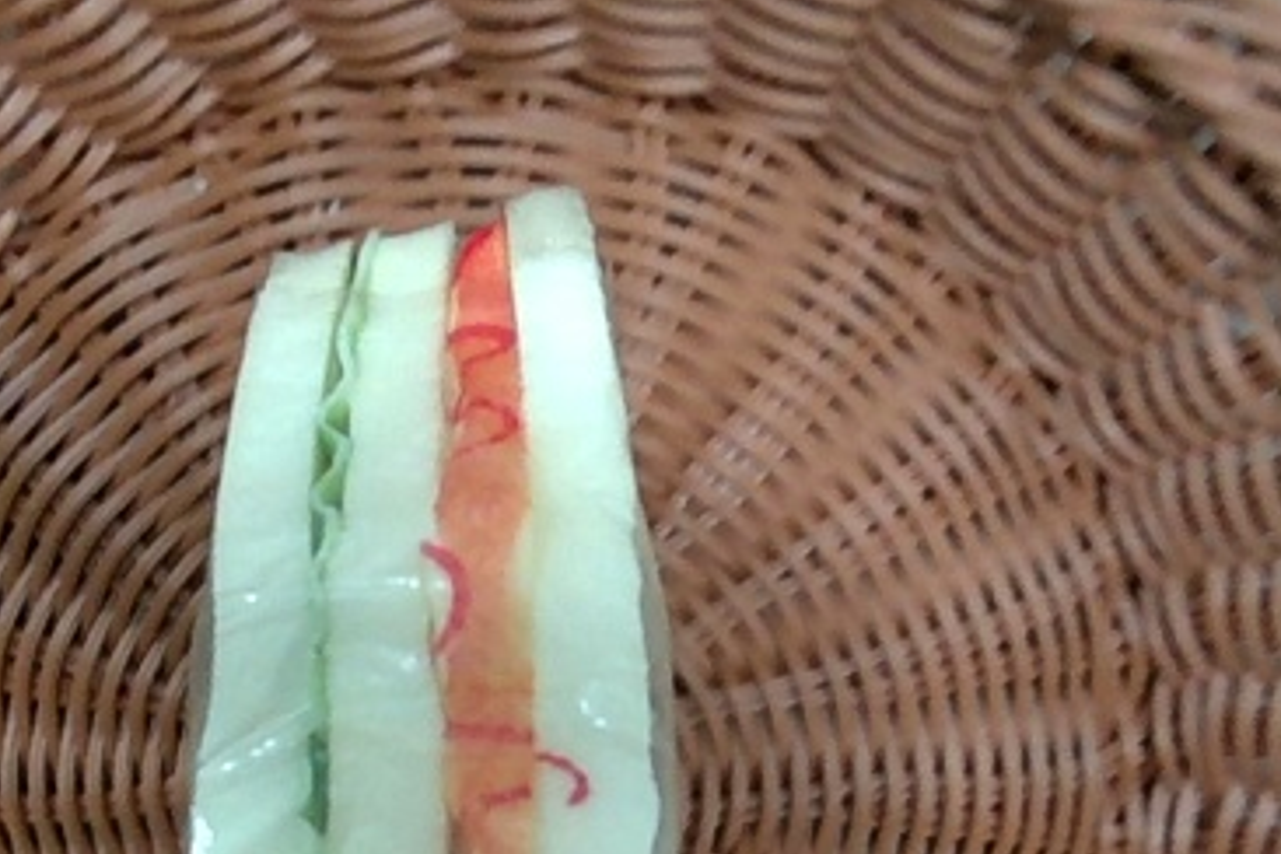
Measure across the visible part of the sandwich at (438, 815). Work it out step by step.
Physical size ~ 4.9 cm
Opposite edges: (190, 815), (673, 815)
Apparent size = 673 - 190 = 483 px
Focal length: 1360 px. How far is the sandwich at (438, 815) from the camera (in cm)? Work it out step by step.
Depth = focal length * physical size / apparent size = 1360 * 4.9 / 483 = 13.8 cm
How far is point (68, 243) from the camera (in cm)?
20.8
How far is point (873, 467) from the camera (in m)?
0.211
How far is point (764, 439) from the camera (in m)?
0.209
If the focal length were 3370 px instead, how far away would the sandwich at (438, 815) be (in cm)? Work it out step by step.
Depth = focal length * physical size / apparent size = 3370 * 4.9 / 483 = 34.2 cm
